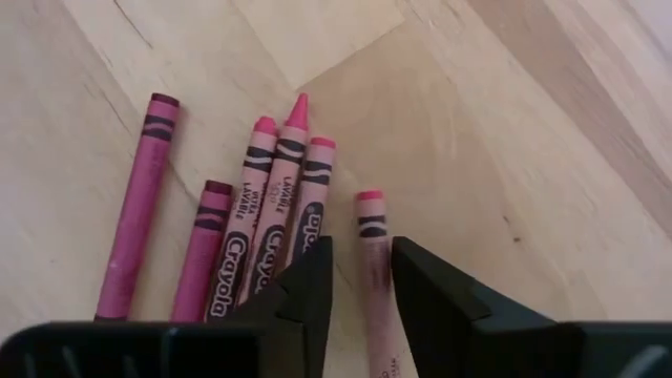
Which way must you shift to be aligned with the pink crayon at pixel [215, 195]: left or right?
Left
How far do the arm's fingertips sit from the magenta crayon at pixel [143, 188]? A rough figure will do. Don't use digits.
Seven centimetres
Where is the pink crayon at pixel [215, 195] vertically relative to where my hand is pointing, in the wrist camera image? A rough figure will do. Don't use digits.
Two centimetres up
